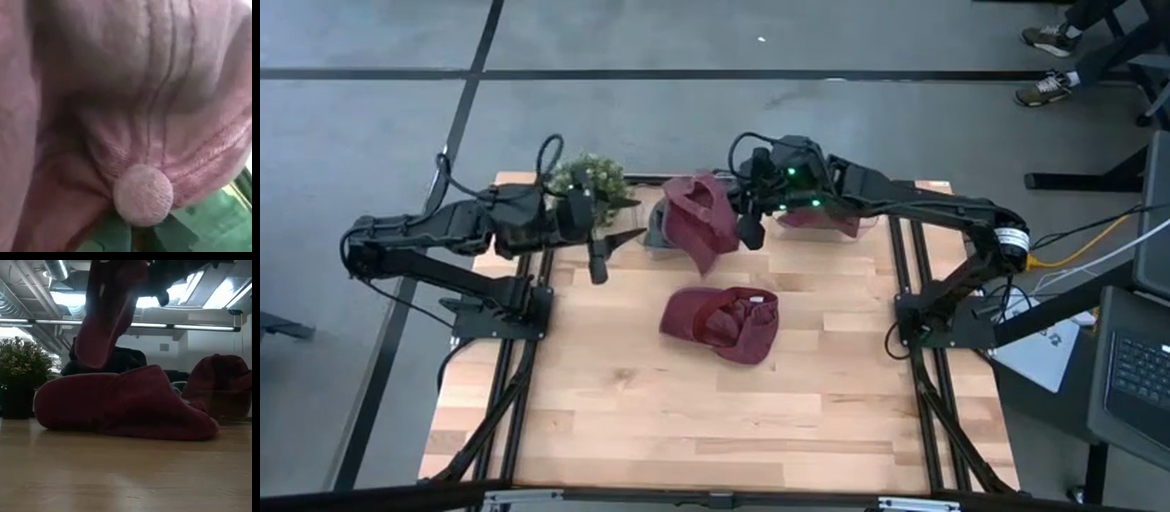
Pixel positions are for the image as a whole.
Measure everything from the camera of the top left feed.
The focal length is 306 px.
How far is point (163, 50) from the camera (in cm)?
7.9
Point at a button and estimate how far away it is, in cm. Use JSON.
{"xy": [142, 195], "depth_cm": 8.7}
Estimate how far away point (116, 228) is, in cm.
8.1
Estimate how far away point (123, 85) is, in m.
0.09
